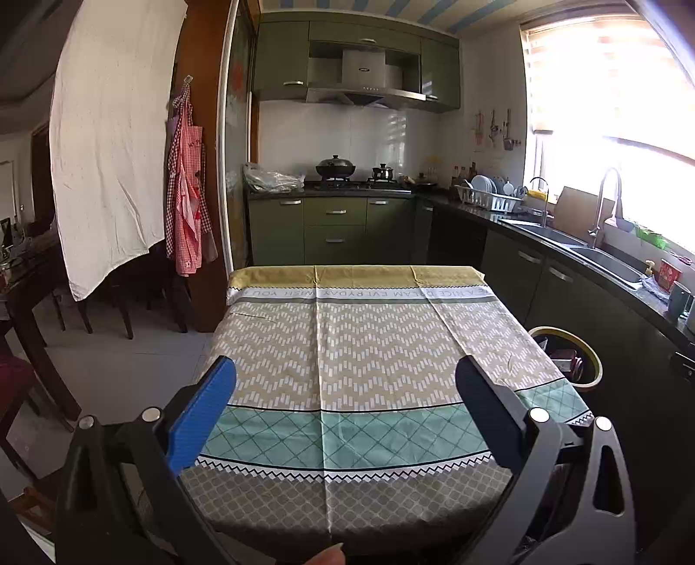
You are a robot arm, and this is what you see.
Question: So how far away from us is the spot at <388, 163> in this picture?
Answer: 2.29 meters

Question: Of the two, the spot at <504, 157> and the spot at <290, 383>, which is closest to the camera?
Answer: the spot at <290, 383>

Question: How far off is the spot at <514, 91> from whoever took this picture?
Answer: 1.23 meters

Question: What distance is the spot at <297, 358> from the camera at?
Answer: 0.39 meters

Question: Report the depth value at the spot at <233, 121>.
Answer: 1.31 meters

Question: What is the Euclidean distance between the spot at <504, 157> and the spot at <514, 91>?
Answer: 0.54 meters

Question: The spot at <140, 266> — depth?
Answer: 1.35 meters

